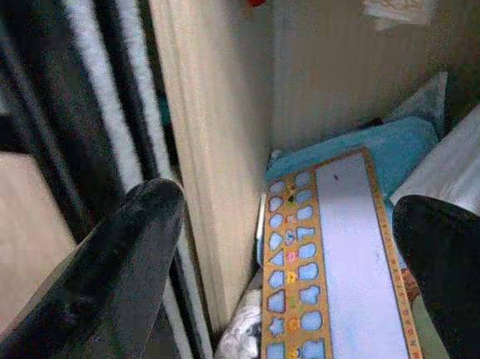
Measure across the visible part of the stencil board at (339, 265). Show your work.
Real size ≈ 19.5 cm
Endpoints: (264, 265), (398, 265)
Apparent size = 398 - 264 = 134 px
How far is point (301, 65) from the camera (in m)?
0.581
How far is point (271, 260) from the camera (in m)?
0.527
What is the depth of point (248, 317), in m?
0.478
